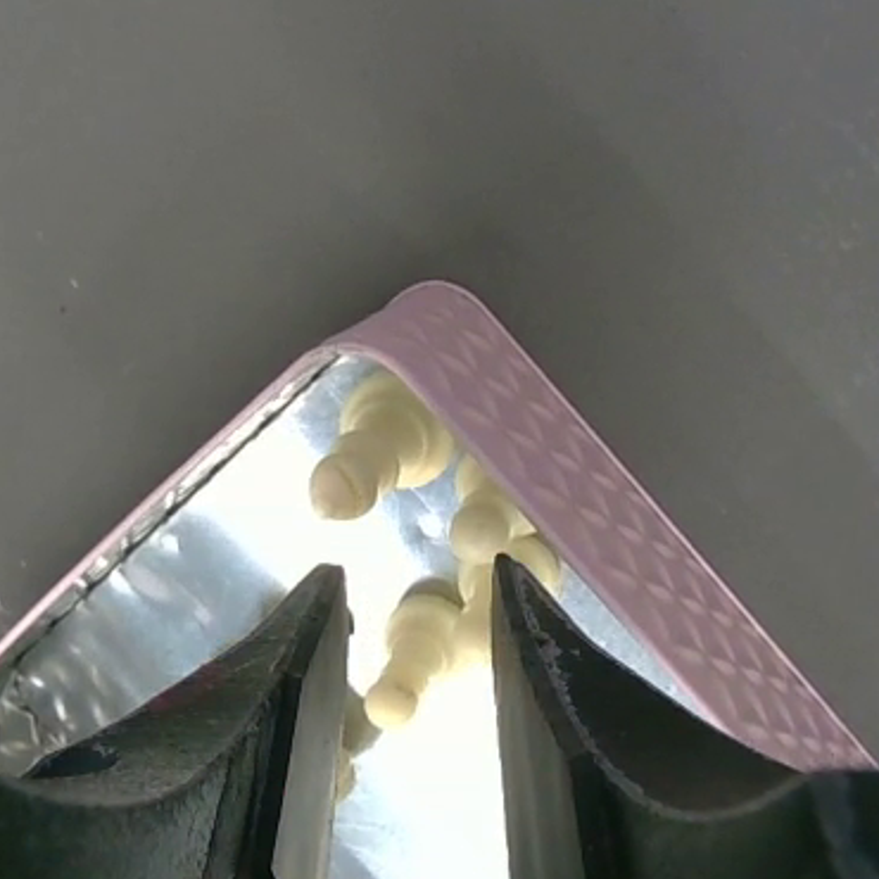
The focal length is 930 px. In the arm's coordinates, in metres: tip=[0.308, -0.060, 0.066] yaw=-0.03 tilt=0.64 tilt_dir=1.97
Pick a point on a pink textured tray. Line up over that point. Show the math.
Pink textured tray: at (435, 336)
Going straight down, the gripper lands at: (463, 527)
Error right in the picture: about -0.004 m
Error up in the picture: about 0.036 m
Picture right, in the arm's axes = (cos(yaw), sin(yaw)) = (cos(-0.03), sin(-0.03)) = (1.000, -0.030)
Picture up, in the arm's axes = (-sin(yaw), cos(yaw)) = (0.030, 1.000)
Move = error right * picture right + error up * picture up = -0.004 * (1.000, -0.030) + 0.036 * (0.030, 1.000) = (-0.003, 0.036) m
Goal = tip + move = (0.308, -0.060) + (-0.003, 0.036) = (0.305, -0.024) m
Length of the move = sqrt((-0.003)^2 + 0.036^2) = 0.036 m
Already lined up (within 0.02 m)? 0.036 >= 0.02, so no
